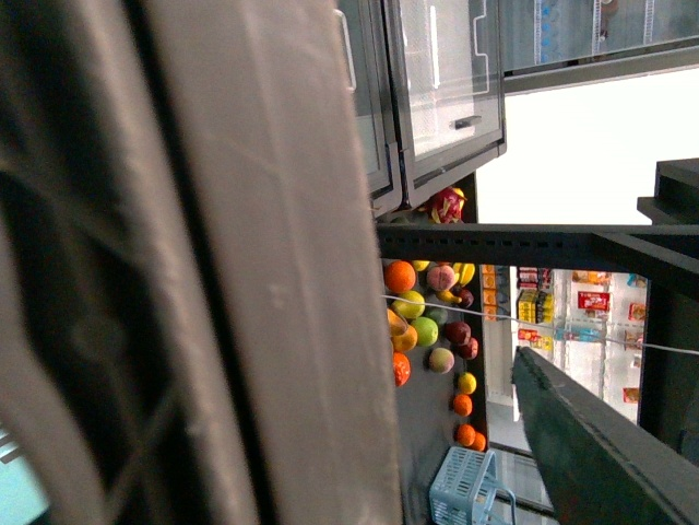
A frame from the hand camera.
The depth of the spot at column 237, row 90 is 6.7cm.
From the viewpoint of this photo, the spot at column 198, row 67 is 6.5cm away.
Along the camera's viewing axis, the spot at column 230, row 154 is 6.8cm out.
